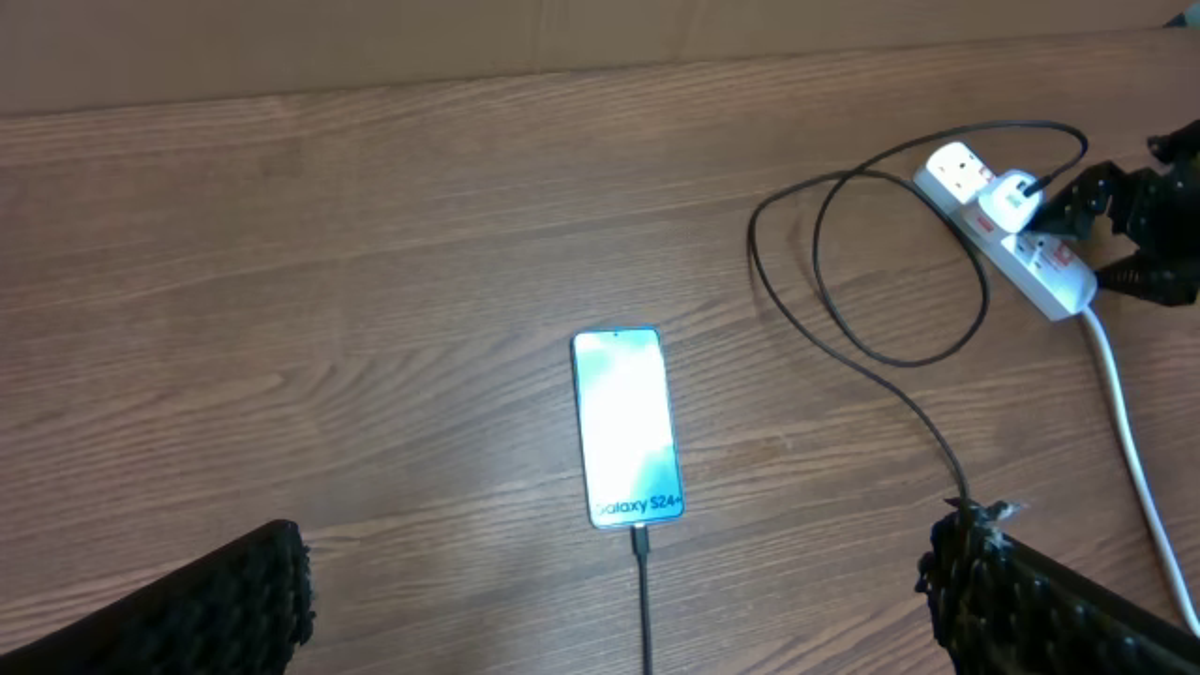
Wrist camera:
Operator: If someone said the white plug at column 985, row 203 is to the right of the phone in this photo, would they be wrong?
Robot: no
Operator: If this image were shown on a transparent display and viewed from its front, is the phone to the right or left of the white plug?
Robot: left
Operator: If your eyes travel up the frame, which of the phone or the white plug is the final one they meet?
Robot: the white plug
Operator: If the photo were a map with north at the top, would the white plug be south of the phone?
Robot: no
